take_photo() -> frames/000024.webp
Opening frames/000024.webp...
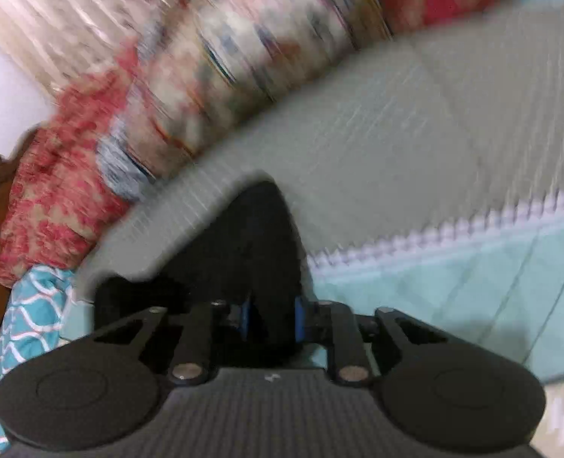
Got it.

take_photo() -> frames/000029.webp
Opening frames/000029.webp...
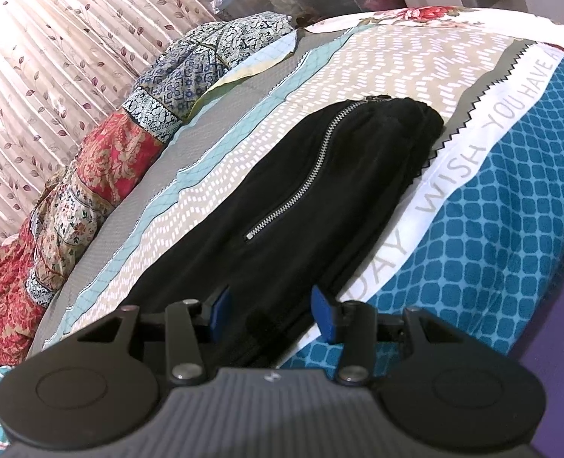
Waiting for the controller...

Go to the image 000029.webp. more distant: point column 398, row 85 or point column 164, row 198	point column 164, row 198
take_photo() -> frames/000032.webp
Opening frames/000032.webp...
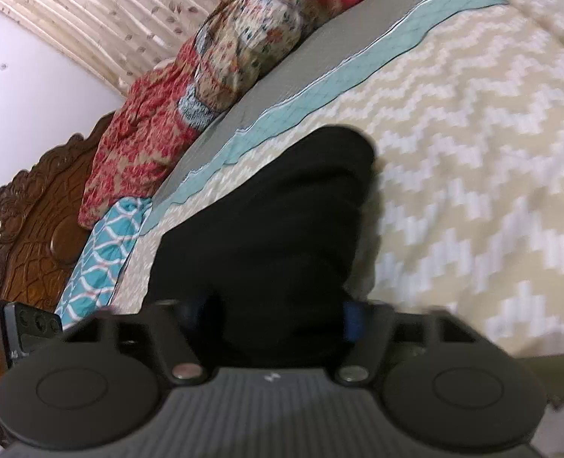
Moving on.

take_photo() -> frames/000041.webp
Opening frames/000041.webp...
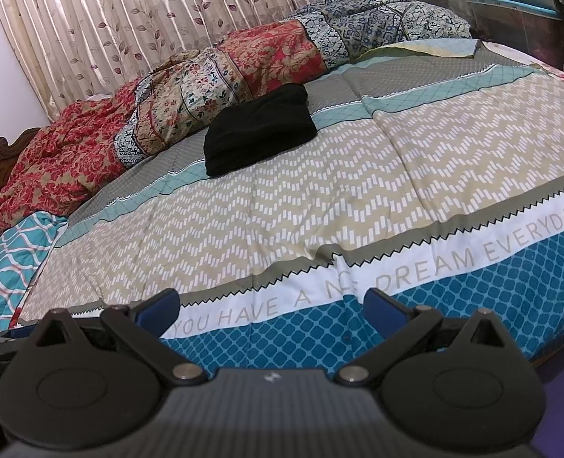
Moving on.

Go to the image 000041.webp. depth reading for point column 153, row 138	73.1 centimetres
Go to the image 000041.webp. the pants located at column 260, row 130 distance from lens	46.9 centimetres
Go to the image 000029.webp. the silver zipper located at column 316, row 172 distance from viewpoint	22.2 centimetres
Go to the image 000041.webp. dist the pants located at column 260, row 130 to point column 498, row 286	42.2 centimetres
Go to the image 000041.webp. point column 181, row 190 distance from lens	53.7 centimetres
